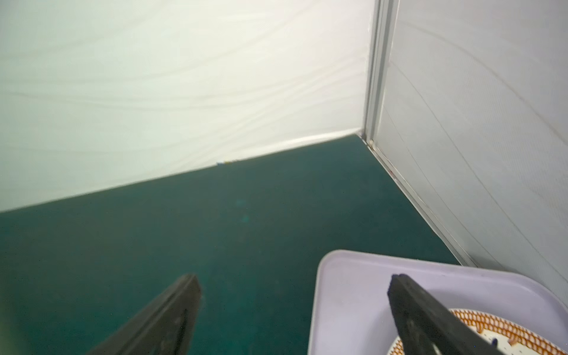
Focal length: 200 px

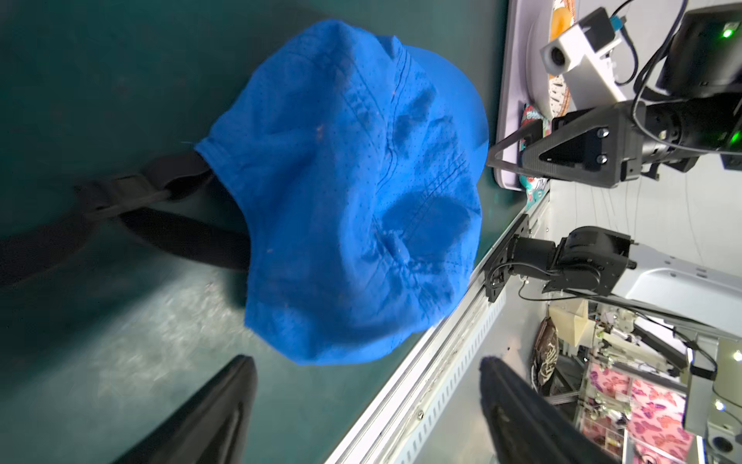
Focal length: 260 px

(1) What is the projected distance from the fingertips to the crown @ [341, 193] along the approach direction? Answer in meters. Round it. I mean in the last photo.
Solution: 0.03 metres
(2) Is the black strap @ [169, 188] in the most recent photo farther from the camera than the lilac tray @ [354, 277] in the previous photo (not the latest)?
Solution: no
